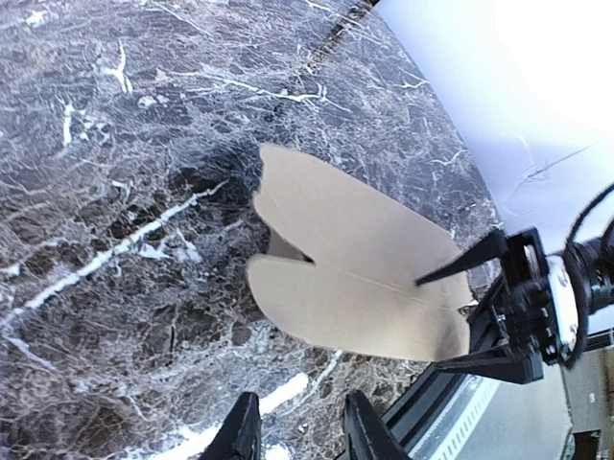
(1) please estimate depth for the surface at (518, 21)
Give it in cm. Roughly is fine. Say it as you would aloud.
Solution: Fifty centimetres.
(2) Which is closer to the camera if you compare the surface at (301, 362) and the surface at (273, 441)?
Solution: The surface at (273, 441).
(3) How far back from the lens is the surface at (286, 263) in cm? Roughly is fine. Say it as you would aloud.
Solution: Twenty centimetres.
(4) Say how far the surface at (301, 362) is from the surface at (273, 441). Give it in cm. Roughly is fine. Say it as you would aloud.
Solution: Six centimetres.
